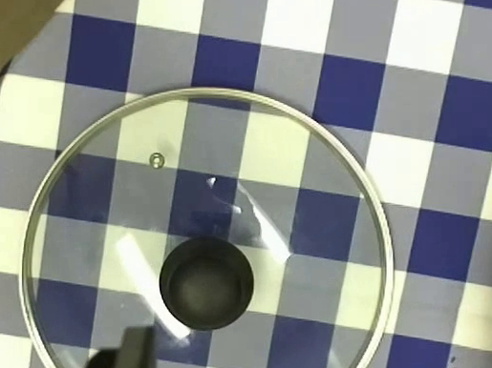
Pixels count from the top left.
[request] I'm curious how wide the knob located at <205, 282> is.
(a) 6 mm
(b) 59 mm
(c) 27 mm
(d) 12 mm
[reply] (b) 59 mm
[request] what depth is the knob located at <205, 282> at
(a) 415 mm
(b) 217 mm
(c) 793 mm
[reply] (a) 415 mm
